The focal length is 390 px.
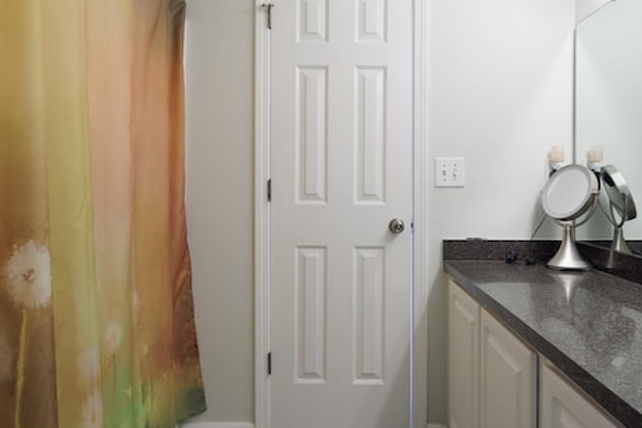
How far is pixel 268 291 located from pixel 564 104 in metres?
1.57

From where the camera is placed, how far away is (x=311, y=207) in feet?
5.74

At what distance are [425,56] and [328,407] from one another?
1620 millimetres

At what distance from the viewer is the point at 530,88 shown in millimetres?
1663

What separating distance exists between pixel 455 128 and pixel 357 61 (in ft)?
1.73

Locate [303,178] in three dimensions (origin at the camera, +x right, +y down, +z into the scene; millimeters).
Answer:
(-72, -161, 1749)

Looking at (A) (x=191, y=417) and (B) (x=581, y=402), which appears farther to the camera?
(A) (x=191, y=417)

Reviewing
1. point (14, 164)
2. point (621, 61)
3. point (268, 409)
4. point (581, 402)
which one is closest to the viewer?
point (581, 402)

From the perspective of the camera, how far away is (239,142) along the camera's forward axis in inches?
69.3

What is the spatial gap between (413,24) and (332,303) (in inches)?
50.9

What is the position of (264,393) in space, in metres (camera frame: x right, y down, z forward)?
(-0.24, 0.80, 1.77)

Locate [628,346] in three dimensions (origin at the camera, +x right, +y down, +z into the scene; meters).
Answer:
(0.61, 0.26, 0.73)

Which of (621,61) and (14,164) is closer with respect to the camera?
(14,164)

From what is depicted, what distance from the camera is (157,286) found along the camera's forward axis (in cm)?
152

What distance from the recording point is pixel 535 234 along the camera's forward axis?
1.69 meters

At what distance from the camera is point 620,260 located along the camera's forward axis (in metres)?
1.36

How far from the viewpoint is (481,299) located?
3.91ft

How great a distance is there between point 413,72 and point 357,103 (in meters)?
0.28

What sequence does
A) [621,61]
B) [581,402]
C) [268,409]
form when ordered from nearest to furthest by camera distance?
[581,402] → [621,61] → [268,409]

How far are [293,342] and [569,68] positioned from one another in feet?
5.70

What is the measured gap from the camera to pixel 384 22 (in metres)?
1.69

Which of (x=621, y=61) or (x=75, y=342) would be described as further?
(x=621, y=61)

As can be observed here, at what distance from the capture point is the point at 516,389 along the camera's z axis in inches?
37.6
